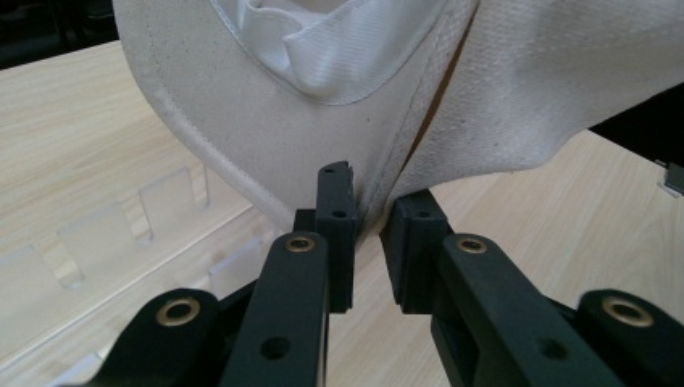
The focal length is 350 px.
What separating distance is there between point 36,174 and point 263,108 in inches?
8.68

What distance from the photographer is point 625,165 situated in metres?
0.37

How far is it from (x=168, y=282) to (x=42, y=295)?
0.06 m

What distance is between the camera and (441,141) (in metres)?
0.08

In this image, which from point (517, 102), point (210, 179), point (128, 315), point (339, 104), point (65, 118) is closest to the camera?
point (517, 102)

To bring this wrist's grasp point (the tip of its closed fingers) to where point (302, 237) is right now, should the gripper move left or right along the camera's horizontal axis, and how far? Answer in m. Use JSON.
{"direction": "left", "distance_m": 0.019}

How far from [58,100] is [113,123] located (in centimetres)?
6.2

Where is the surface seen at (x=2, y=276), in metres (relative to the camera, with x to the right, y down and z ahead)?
(-0.152, 0.037, 0.155)

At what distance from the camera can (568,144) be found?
1.245ft

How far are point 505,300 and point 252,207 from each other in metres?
0.23

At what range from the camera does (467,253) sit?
0.240 ft

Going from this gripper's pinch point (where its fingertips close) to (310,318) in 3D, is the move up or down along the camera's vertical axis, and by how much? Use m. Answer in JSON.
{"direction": "down", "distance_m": 0.018}

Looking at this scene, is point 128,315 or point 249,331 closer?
point 249,331

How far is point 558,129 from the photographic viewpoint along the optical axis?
84mm

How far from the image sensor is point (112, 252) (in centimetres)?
19.2

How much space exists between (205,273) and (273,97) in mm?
131

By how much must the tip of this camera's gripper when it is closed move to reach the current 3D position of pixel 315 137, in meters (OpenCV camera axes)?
(-0.021, -0.024, 0.028)

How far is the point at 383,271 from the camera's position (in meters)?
0.25

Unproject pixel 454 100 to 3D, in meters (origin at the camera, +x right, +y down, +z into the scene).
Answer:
(0.024, -0.020, 0.076)

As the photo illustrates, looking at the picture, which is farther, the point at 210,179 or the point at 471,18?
the point at 210,179

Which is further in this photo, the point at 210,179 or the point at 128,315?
the point at 210,179

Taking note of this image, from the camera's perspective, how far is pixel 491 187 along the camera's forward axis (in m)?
0.32

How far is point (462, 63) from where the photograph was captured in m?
0.07

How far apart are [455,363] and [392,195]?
0.04 meters

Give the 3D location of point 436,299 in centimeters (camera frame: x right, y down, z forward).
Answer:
(2.2, 2.5, 8.3)

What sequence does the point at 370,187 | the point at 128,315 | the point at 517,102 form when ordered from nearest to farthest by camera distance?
the point at 517,102
the point at 370,187
the point at 128,315

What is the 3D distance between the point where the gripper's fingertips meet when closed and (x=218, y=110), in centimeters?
9.6
